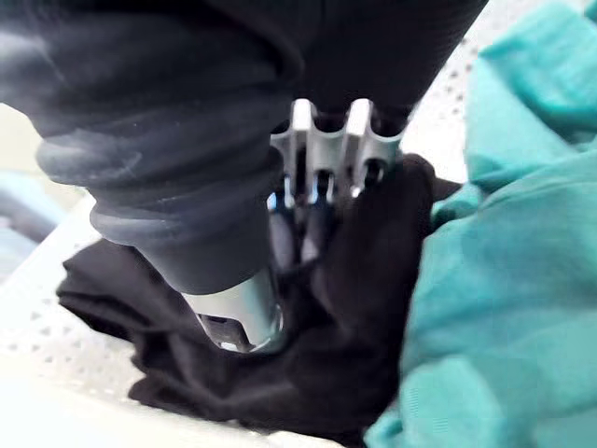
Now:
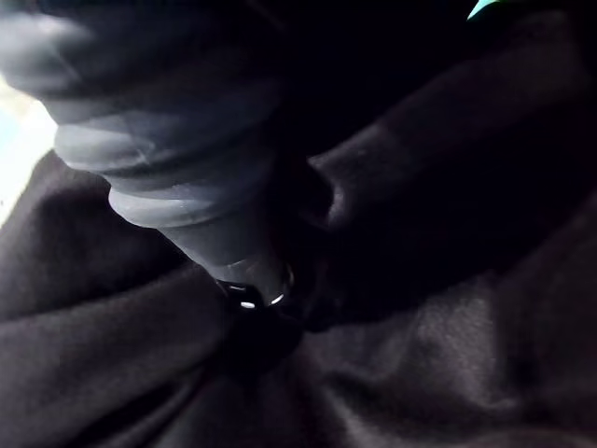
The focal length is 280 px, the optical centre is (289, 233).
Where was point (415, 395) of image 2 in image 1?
out of view
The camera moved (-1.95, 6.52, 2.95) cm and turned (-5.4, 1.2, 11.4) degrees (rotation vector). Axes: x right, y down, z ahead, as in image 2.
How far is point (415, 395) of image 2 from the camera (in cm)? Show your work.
In image 1: out of view, so can't triangulate
Estimated depth ≈ 8.7 cm
